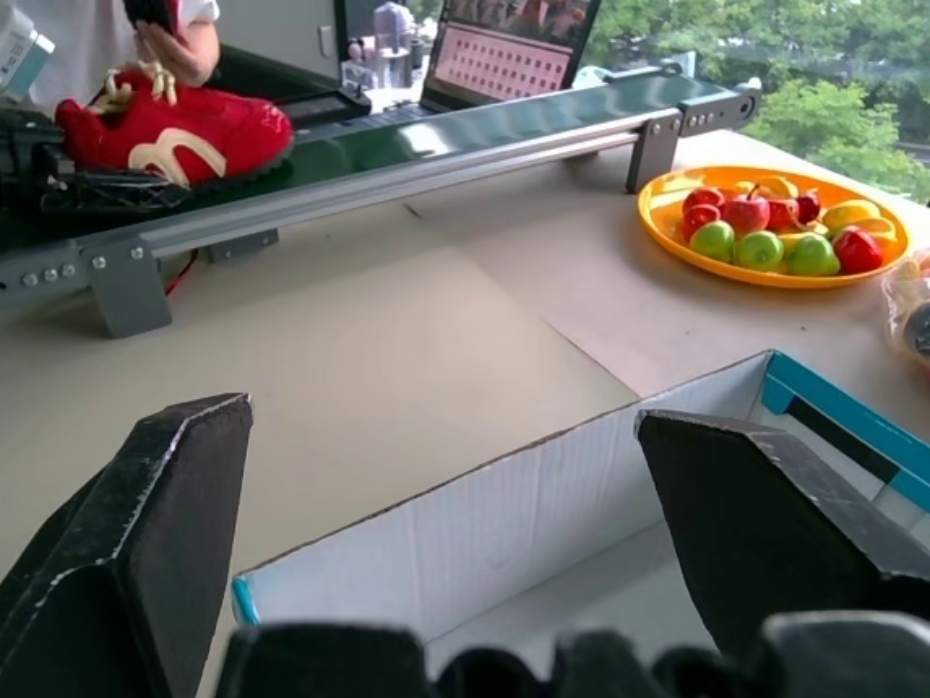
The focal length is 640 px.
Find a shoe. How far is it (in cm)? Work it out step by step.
Pixel: (195, 137)
Endpoints: (60, 105), (290, 146)
Size in pixels = √((290 - 60)² + (146 - 105)²) = 234 px
Physical size ≈ 14.6 cm
Depth = focal length × physical size / size in pixels = 640 × 14.6 / 234 = 39.9 cm
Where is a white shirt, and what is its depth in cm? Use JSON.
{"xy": [91, 31], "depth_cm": 80.8}
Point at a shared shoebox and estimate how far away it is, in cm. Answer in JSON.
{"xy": [542, 544], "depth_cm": 25.8}
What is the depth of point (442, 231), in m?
0.56
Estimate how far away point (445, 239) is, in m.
0.55
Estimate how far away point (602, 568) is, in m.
0.27
